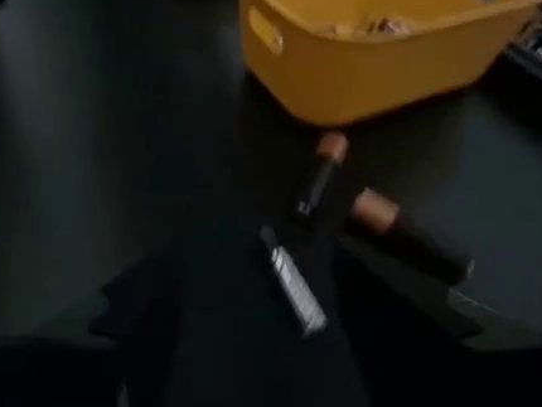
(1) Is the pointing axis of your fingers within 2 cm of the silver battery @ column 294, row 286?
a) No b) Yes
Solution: a) No
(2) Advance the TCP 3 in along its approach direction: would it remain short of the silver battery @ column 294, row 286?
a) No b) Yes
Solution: a) No
